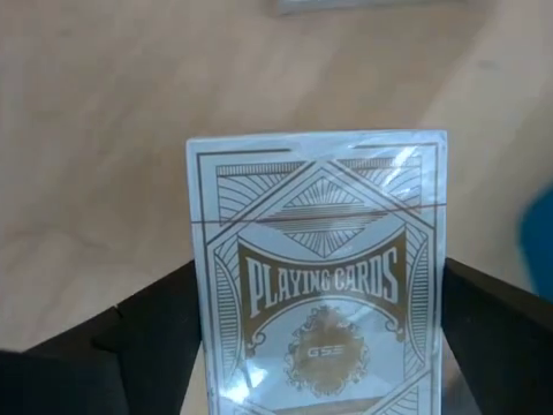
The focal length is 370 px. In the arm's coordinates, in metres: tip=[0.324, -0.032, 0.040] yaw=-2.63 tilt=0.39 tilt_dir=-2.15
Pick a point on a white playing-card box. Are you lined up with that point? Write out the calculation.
White playing-card box: at (318, 277)
Going straight down, the gripper lands at: (319, 273)
Offset right in the image ≈ -0.006 m
Offset up in the image ≈ 0.003 m
Image right, in the arm's axes = (cos(yaw), sin(yaw)) = (cos(-2.63), sin(-2.63)) = (-0.872, -0.490)
Image up, in the arm's axes = (-sin(yaw), cos(yaw)) = (0.490, -0.872)
Move = offset right × image right + offset up × image up = -0.006 × (-0.872, -0.490) + 0.003 × (0.490, -0.872) = (0.007, 0.000) m
Goal = tip + move = (0.324, -0.032) + (0.007, 0.000) = (0.331, -0.032) m
Length of the move = √(0.007² + 0.000²) = 0.007 m
Lined up (within 0.02 m)? 0.007 < 0.02, so yes
